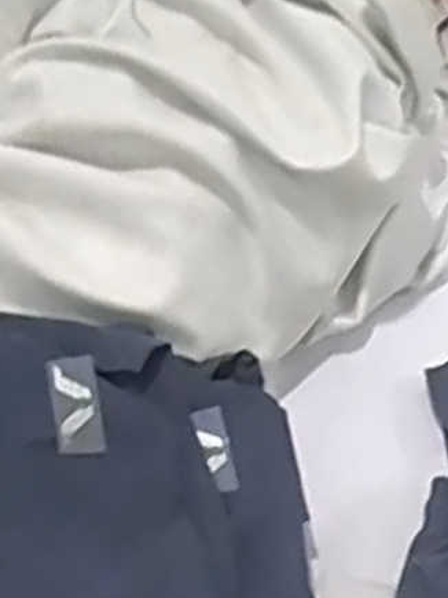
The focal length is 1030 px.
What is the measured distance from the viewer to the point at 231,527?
56.6 cm

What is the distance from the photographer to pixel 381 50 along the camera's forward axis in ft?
2.229

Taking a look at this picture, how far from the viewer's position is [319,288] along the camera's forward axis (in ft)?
2.255

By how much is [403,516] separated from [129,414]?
182 mm

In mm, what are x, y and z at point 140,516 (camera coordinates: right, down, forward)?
(-45, 118, 551)

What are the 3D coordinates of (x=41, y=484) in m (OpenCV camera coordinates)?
(-0.099, 0.101, 0.552)

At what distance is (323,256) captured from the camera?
2.229 feet

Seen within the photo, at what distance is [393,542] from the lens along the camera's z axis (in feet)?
2.030

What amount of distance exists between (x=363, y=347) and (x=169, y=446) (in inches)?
8.16

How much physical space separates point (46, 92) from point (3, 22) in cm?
5.5

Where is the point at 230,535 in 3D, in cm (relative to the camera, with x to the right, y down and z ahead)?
(0.4, 13.1, 56.4)

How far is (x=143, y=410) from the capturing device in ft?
1.943

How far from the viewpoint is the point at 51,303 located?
2.066 feet

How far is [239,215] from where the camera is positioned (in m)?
0.647

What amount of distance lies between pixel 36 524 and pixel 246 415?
5.72 inches

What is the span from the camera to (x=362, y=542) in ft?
2.055
